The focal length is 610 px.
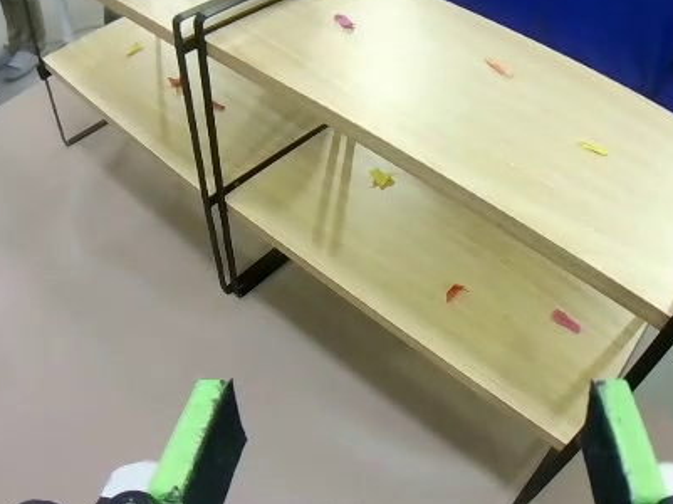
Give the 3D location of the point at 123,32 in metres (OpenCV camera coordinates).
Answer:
(-0.313, -0.312, 0.803)

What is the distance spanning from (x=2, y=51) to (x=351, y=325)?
101.91 inches

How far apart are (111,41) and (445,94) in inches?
22.81

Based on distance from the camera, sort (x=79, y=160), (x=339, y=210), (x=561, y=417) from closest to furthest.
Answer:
(x=561, y=417)
(x=339, y=210)
(x=79, y=160)

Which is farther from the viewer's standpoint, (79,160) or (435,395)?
(79,160)

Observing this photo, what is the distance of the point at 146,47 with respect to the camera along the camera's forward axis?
0.78 m

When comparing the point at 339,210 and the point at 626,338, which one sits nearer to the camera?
the point at 626,338

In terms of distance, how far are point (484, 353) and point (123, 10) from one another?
0.44 meters

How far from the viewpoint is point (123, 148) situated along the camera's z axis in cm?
88.3

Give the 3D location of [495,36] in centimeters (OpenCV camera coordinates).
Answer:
(13.0, -18.0, 47.1)

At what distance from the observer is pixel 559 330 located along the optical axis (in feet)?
1.63

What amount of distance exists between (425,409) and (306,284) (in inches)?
8.23

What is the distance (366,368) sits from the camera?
0.66m

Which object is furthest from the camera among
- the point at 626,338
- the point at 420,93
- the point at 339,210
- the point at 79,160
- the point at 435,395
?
the point at 79,160

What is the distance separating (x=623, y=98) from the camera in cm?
42.7

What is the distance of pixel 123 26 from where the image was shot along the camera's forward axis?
0.81 meters

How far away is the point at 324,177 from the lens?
2.032 ft

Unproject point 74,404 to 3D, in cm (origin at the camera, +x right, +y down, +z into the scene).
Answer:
(-29.2, 16.7, 61.6)

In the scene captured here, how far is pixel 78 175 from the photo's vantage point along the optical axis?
84.3 centimetres

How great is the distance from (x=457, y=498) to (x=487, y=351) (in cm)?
17.9

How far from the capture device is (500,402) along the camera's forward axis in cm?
46.0

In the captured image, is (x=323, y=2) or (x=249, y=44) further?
(x=323, y=2)

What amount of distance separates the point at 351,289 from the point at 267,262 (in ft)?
0.78
